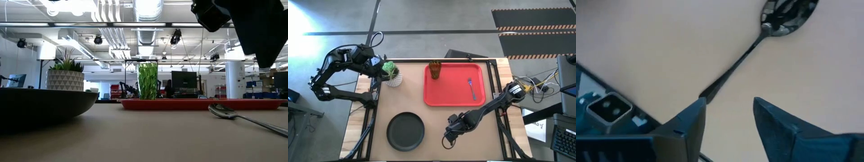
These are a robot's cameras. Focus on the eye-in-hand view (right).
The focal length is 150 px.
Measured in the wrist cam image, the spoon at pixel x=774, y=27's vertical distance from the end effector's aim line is 5 centimeters up.
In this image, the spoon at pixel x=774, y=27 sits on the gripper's right.
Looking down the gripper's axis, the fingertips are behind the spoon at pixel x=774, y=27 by 5 centimeters.
